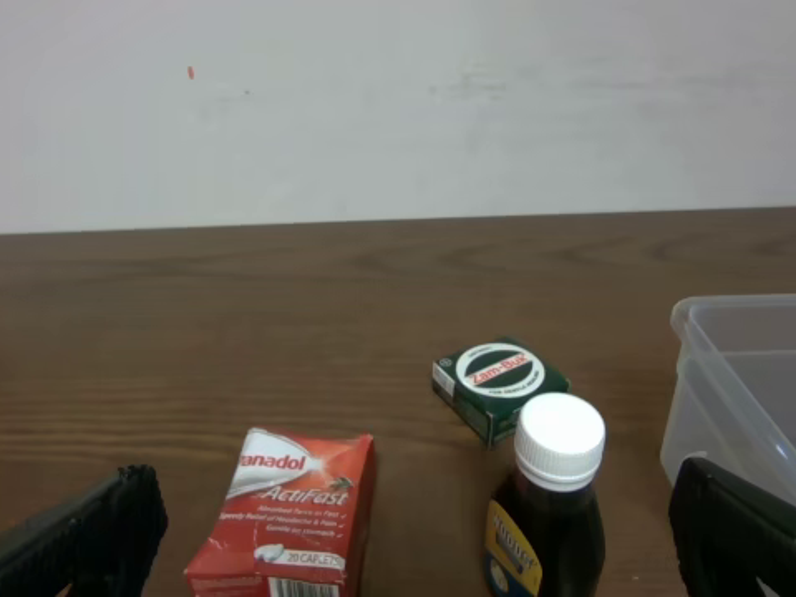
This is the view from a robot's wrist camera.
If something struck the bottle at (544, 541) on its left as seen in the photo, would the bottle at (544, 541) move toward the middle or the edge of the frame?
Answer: the edge
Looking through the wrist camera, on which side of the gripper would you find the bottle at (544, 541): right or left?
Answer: right
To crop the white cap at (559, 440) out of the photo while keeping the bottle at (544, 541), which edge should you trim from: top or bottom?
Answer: top
